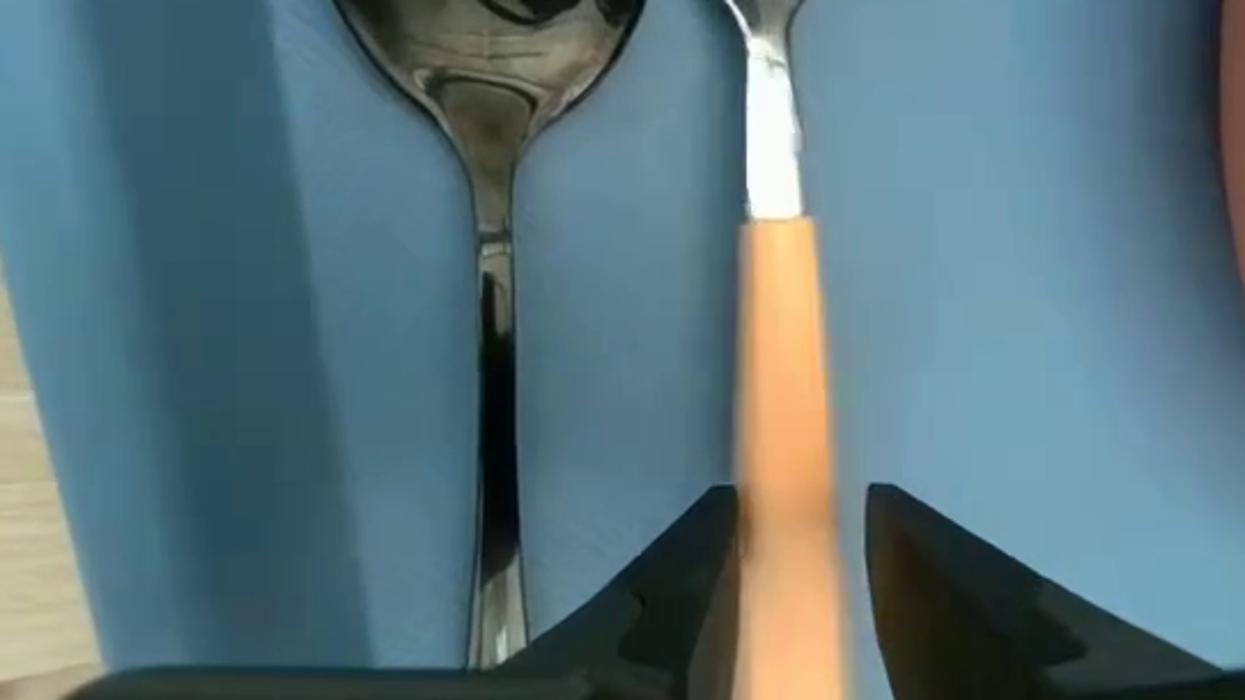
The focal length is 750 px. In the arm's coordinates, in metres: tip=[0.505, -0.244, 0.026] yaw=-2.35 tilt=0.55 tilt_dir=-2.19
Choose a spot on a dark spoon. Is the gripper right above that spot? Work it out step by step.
Dark spoon: at (488, 315)
Where the gripper would land: (789, 518)
Offset right in the image ≈ -0.037 m
Offset up in the image ≈ 0.031 m
Image right, in the arm's axes = (cos(yaw), sin(yaw)) = (cos(-2.35), sin(-2.35)) = (-0.703, -0.711)
Image up, in the arm's axes = (-sin(yaw), cos(yaw)) = (0.711, -0.703)
Move = offset right · image right + offset up · image up = -0.037 · (-0.703, -0.711) + 0.031 · (0.711, -0.703) = (0.048, 0.005) m
Goal = tip + move = (0.505, -0.244) + (0.048, 0.005) = (0.553, -0.239) m
Distance to move = √(0.048² + 0.005²) = 0.048 m
Lined up (within 0.02 m)? 0.048 ≥ 0.02, so no
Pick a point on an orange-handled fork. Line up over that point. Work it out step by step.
Orange-handled fork: at (786, 382)
Where the gripper would land: (789, 518)
Offset right in the image ≈ 0.002 m
Offset up in the image ≈ 0.020 m
Image right, in the arm's axes = (cos(yaw), sin(yaw)) = (cos(-2.35), sin(-2.35)) = (-0.703, -0.711)
Image up, in the arm's axes = (-sin(yaw), cos(yaw)) = (0.711, -0.703)
Move = offset right · image right + offset up · image up = 0.002 · (-0.703, -0.711) + 0.020 · (0.711, -0.703) = (0.013, -0.015) m
Goal = tip + move = (0.505, -0.244) + (0.013, -0.015) = (0.518, -0.259) m
Distance to move = √(0.013² + (-0.015)²) = 0.01985 m
Lined up before moving (within 0.02 m)? 0.01985 < 0.02, so yes
